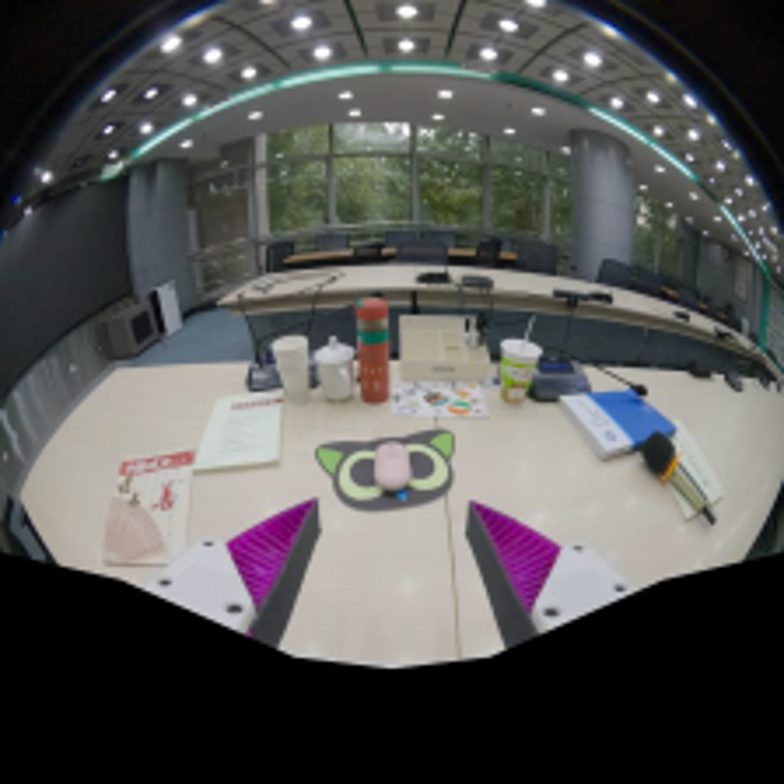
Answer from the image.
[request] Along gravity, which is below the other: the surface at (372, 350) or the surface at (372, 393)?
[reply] The one that's lower is the surface at (372, 393).
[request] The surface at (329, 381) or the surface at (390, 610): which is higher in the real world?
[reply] The one that's higher is the surface at (329, 381).
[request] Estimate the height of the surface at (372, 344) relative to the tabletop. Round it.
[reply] Relative to the tabletop, the height of the surface at (372, 344) is 14 cm.
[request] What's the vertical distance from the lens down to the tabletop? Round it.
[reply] The camera is 38 cm above the tabletop.
